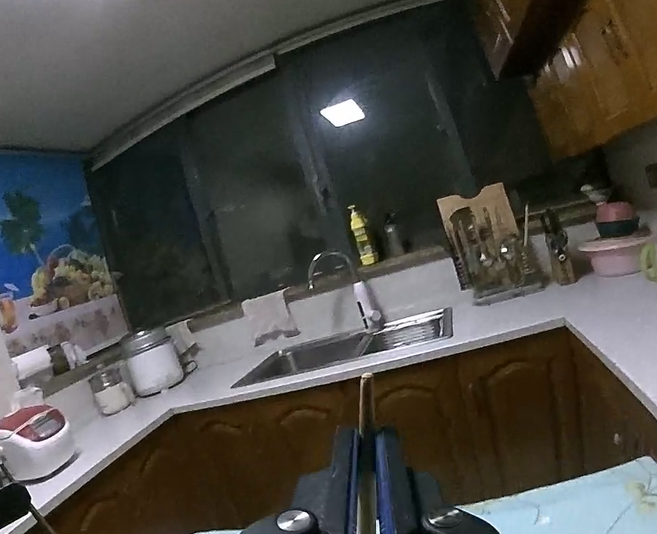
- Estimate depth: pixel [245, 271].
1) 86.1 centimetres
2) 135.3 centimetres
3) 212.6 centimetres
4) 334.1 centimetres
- 3)
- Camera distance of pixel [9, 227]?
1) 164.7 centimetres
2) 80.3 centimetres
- 1)
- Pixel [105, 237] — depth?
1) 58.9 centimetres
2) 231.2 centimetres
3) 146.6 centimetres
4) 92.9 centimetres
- 2)
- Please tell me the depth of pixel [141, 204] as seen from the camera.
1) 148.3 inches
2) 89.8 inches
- 2)
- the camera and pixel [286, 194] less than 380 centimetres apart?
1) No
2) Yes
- 2)
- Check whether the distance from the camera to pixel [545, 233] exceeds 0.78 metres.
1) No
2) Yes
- 2)
